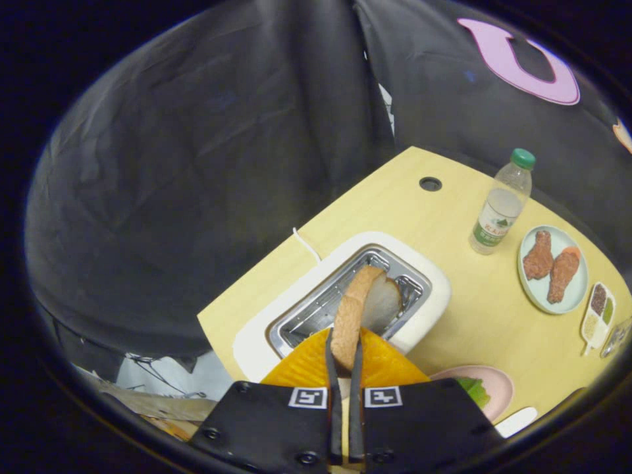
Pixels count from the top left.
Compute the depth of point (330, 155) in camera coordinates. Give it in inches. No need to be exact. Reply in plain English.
Seen from the camera, point (330, 155) lies at a depth of 25in.
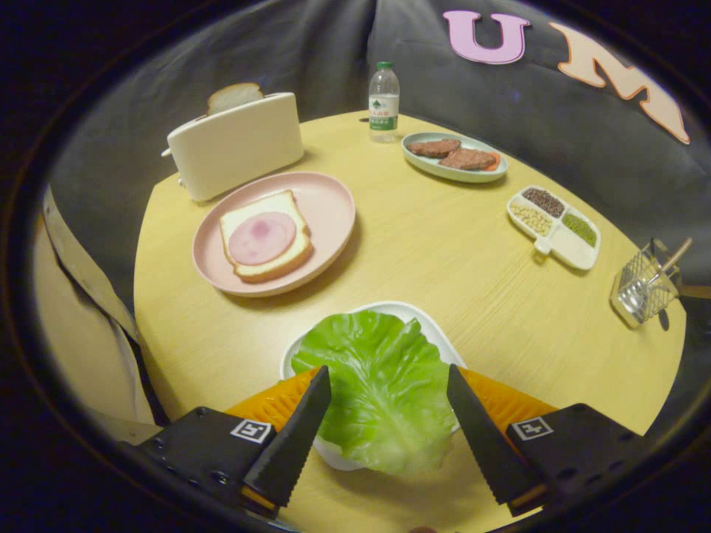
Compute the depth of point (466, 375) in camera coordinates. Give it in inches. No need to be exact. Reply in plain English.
Seen from the camera, point (466, 375) lies at a depth of 5in.
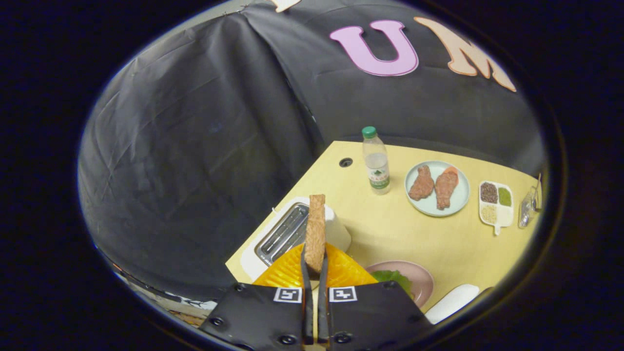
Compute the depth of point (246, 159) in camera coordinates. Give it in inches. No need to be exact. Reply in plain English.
Seen from the camera, point (246, 159) lies at a depth of 26in.
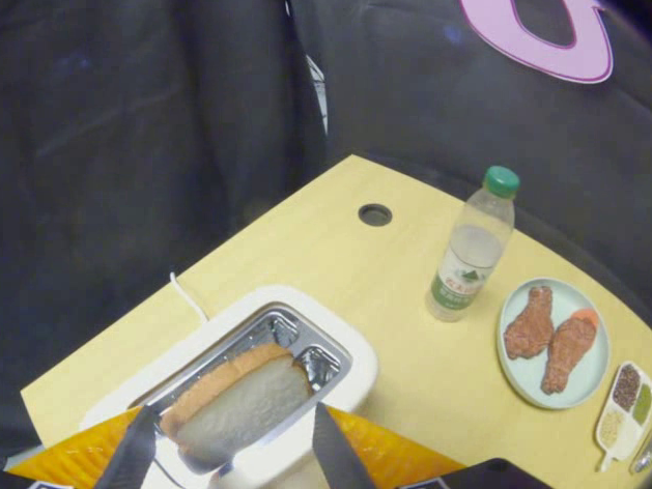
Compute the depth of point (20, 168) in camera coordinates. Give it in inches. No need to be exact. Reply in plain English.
Seen from the camera, point (20, 168) lies at a depth of 14in.
